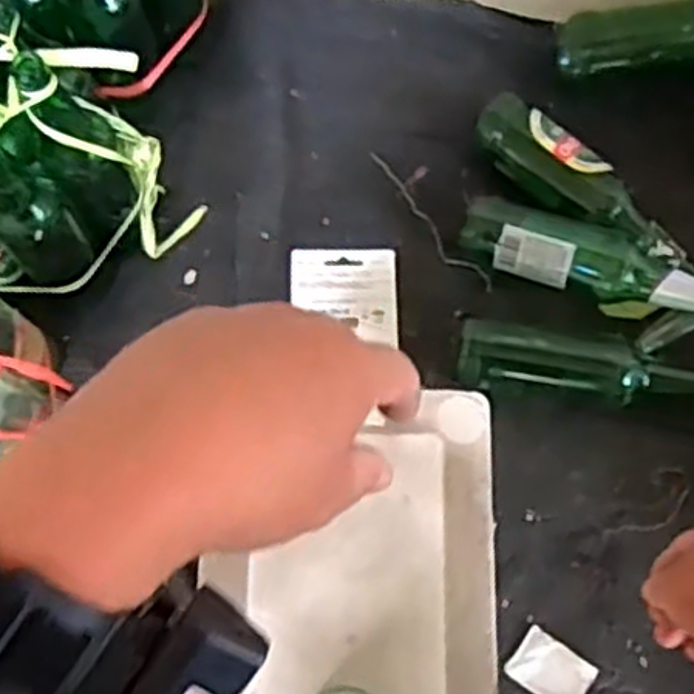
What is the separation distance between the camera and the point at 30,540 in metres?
0.27

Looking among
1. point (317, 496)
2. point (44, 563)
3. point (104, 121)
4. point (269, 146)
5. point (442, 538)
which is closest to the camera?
point (44, 563)

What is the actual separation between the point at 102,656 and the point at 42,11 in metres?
0.73

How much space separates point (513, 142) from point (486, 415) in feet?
0.97

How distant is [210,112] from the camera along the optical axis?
97.3 cm

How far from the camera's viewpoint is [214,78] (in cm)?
99.0

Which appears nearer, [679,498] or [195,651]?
[195,651]

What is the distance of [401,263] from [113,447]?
2.255 feet

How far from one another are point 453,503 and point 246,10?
581mm

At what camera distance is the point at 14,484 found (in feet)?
0.90

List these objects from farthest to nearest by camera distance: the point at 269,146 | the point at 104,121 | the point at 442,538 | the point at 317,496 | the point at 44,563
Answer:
1. the point at 269,146
2. the point at 104,121
3. the point at 442,538
4. the point at 317,496
5. the point at 44,563

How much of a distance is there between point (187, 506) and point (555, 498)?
25.85 inches

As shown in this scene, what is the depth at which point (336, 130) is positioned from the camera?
0.98 meters

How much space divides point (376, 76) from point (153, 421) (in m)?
0.78

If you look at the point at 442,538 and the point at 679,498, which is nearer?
the point at 442,538

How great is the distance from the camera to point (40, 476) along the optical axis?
0.899 ft

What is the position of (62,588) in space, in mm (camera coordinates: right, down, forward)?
(-79, 67, 265)

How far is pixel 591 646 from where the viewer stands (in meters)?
0.84

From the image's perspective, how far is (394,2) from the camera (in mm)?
1023

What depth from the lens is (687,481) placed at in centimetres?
87.6

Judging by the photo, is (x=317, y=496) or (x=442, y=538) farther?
(x=442, y=538)

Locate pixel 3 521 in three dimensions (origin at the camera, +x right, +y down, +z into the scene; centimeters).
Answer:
(-9.6, 4.9, 26.7)

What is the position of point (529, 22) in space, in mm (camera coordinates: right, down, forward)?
(189, -336, 982)
